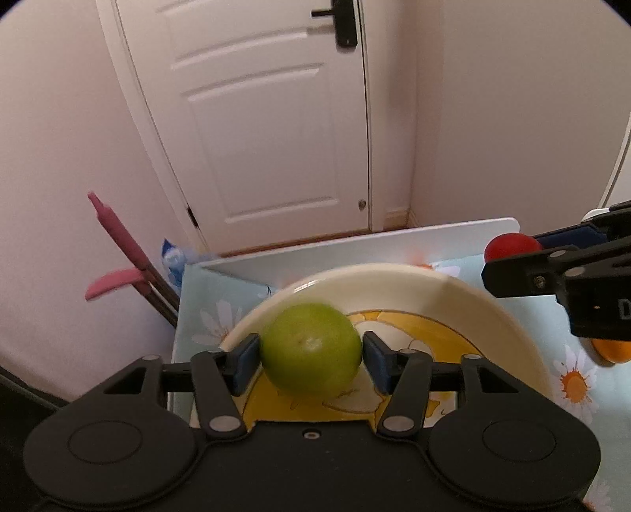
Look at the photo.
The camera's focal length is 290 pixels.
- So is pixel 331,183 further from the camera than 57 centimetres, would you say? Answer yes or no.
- yes
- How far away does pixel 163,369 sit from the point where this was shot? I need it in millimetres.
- 90 millimetres
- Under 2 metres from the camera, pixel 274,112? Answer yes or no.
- yes
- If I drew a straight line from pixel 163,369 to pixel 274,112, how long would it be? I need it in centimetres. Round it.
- 100 centimetres
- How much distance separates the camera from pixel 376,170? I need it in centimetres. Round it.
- 112 centimetres
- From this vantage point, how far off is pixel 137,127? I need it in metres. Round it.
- 0.82 metres
